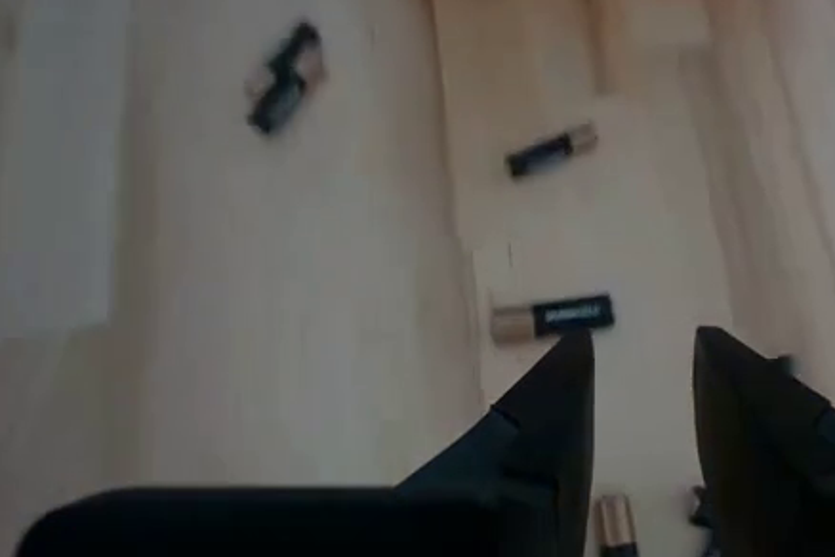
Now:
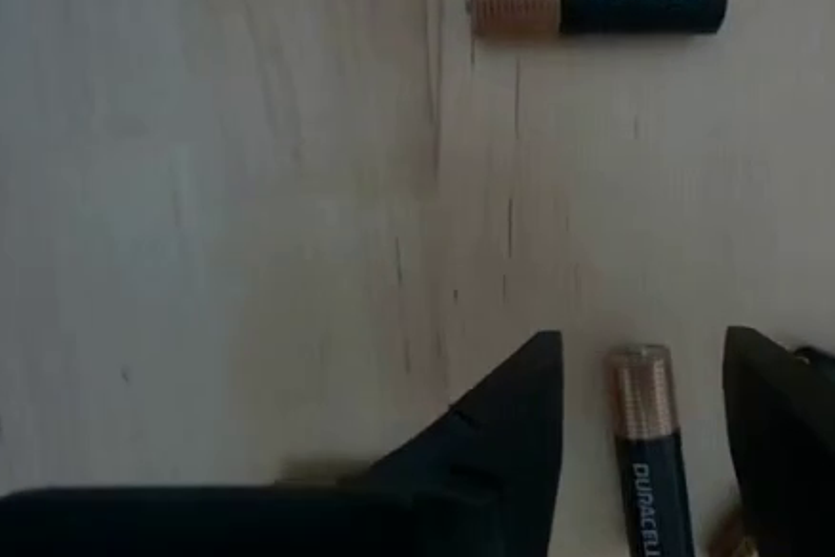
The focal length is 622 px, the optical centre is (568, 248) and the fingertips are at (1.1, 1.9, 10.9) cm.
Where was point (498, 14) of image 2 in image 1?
[505, 333]
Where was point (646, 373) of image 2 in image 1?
[612, 508]
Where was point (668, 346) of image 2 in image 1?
[626, 495]
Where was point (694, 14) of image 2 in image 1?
[598, 321]
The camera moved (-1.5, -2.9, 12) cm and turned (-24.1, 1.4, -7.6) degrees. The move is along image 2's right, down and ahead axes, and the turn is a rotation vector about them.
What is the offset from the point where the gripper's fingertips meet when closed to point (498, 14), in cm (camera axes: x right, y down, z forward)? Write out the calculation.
Match in image 1: (505, 333)
Lens distortion: small
Corrected for the turn = (505, 333) rotated by (24.1, -1.4, 7.6) degrees = (494, 56)
Shift in y = 56 - 14 = 42 px
Pixels from centre = 56 - 248 = -192 px
Depth = (focal length * move down - pixels from centre * move ahead) / shift = (622 * (-2.9) - (-192) * 12) / 42 = (-1803.8 - (-2304)) / 42 = 500.2 / 42 = 11.9 cm
Right of the camera = (x - centre x) * depth / focal length = (498 - 568) * 11.9 / 622 = -1.3 cm
Down from the camera = (y - centre y) * depth / focal length = (14 - 248) * 11.9 / 622 = -4.5 cm
Offset = (right, down, depth) - fingertips = (-1.3, -4.5, 11.9) - (1.1, 1.9, 10.9) = (-2.4, -6.4, 1.0) cm
Would closing now pinch that exact spot? no
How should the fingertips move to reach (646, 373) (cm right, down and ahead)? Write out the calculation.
Match in image 1: (612, 508)
Lens distortion: small
Corrected for the turn = (612, 508) rotated by (24.1, -1.4, 7.6) degrees = (578, 235)
Shift in y = 235 - 373 = -138 px
Pixels from centre = 235 - 248 = -13 px
Depth = (focal length * move down - pixels from centre * move ahead) / shift = (622 * (-2.9) - (-13) * 12) / (-138) = (-1803.8 - (-156)) / (-138) = -1647.8 / (-138) = 11.9 cm
Right of the camera = (x - centre x) * depth / focal length = (646 - 568) * 11.9 / 622 = 1.5 cm
Down from the camera = (y - centre y) * depth / focal length = (373 - 248) * 11.9 / 622 = 2.4 cm
Offset = (right, down, depth) - fingertips = (1.5, 2.4, 11.9) - (1.1, 1.9, 10.9) = (0.4, 0.5, 1.0) cm
Would closing now pinch that exact spot? maybe
